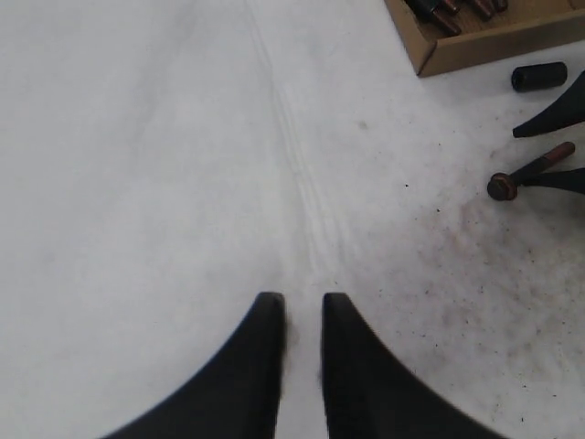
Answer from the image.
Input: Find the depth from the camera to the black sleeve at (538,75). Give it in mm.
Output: 330 mm.
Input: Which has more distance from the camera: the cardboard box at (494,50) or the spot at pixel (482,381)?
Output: The cardboard box at (494,50).
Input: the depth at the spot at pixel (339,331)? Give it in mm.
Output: 93 mm.
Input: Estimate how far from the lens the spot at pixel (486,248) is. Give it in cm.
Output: 30.0 cm.
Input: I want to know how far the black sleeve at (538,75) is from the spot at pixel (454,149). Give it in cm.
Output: 8.3 cm.
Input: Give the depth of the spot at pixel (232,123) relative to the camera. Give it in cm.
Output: 32.6 cm.
